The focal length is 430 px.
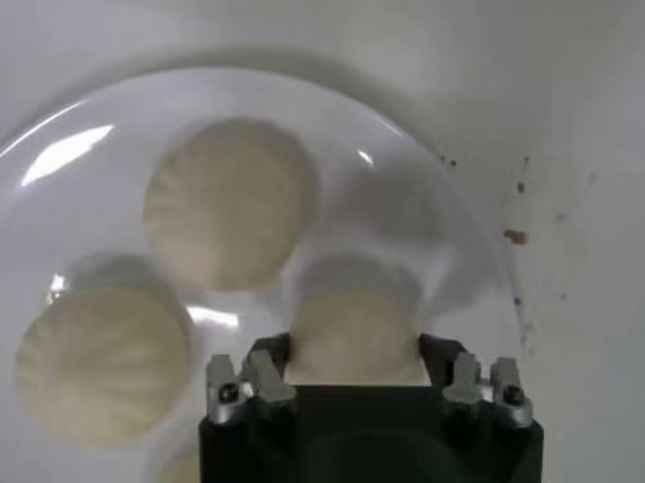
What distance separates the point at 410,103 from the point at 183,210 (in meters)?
0.143

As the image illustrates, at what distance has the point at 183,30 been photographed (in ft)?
0.802

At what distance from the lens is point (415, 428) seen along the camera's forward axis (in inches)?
5.61

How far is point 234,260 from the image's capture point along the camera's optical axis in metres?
0.227

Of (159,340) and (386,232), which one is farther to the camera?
(386,232)

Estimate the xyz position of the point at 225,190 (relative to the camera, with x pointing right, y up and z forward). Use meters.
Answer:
(-0.050, 0.026, 0.225)

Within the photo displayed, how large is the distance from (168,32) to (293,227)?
131mm

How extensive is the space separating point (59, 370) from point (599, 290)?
307 millimetres

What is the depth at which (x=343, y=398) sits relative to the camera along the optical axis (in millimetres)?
157

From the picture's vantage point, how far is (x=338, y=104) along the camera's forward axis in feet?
0.775

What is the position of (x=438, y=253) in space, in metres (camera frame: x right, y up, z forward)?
(0.068, -0.007, 0.249)

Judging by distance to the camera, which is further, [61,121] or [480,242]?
[480,242]

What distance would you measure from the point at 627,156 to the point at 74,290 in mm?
335

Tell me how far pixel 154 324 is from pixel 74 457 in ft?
0.302

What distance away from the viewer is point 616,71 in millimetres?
259

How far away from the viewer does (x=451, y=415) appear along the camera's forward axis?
147 mm

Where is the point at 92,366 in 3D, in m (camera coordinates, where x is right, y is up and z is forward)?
(-0.113, -0.061, 0.213)

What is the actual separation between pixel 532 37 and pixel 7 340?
34.7cm

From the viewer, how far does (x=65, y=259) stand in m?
0.235

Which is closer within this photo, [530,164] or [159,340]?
[159,340]

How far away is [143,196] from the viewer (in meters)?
0.237
